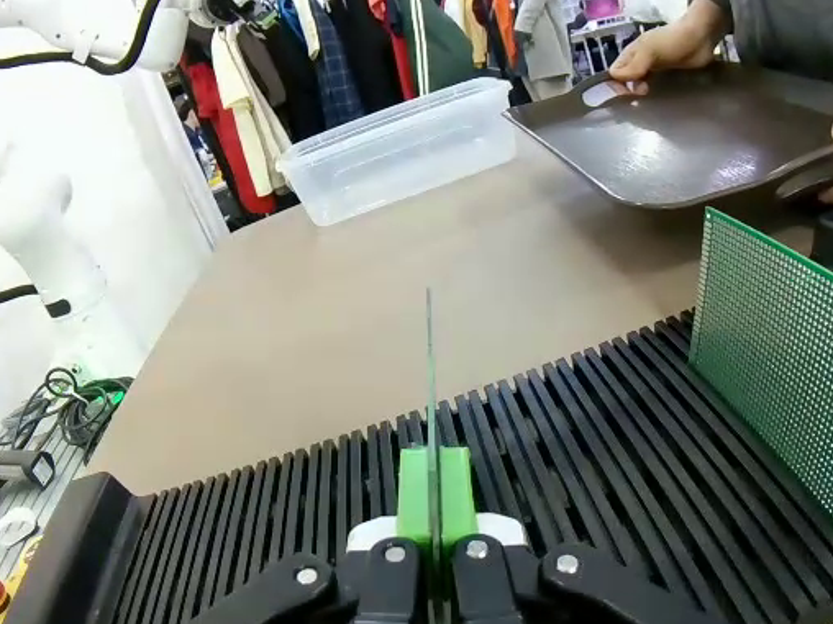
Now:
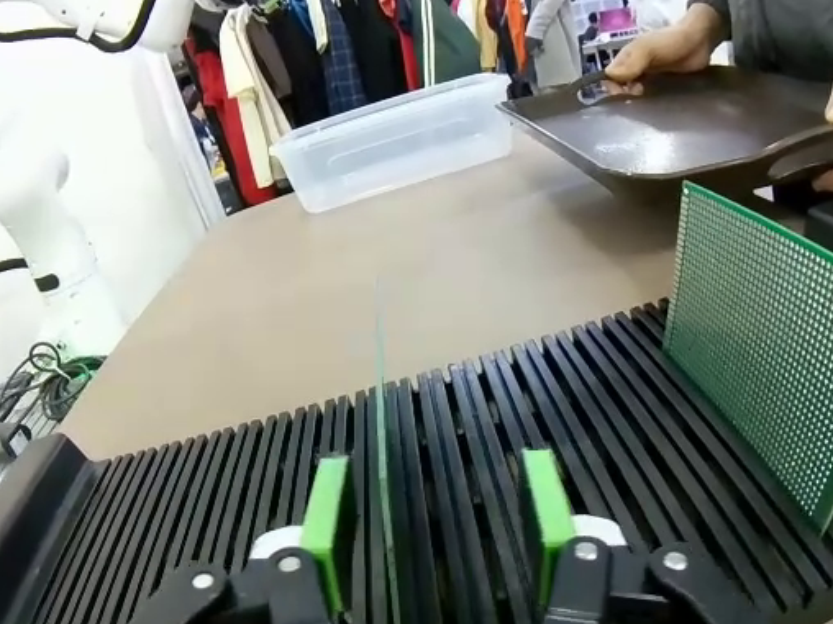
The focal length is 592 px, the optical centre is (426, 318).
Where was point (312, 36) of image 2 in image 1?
[304, 43]
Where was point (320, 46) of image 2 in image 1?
[312, 53]
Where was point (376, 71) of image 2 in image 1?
[369, 75]
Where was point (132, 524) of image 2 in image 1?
[189, 559]
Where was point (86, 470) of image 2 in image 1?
[132, 507]
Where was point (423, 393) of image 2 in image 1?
[463, 415]
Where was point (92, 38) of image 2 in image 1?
[88, 61]
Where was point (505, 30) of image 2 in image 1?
[494, 25]
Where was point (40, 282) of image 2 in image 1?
[51, 308]
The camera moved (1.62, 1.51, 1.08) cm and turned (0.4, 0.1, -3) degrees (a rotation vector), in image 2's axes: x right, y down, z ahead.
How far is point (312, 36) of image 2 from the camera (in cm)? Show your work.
Same point in image 1: (304, 43)
Lens distortion: too large to triangulate
Depth ~ 179.5 cm
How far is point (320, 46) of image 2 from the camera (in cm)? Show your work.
Same point in image 1: (312, 53)
Lens distortion: too large to triangulate
Depth ~ 176.7 cm
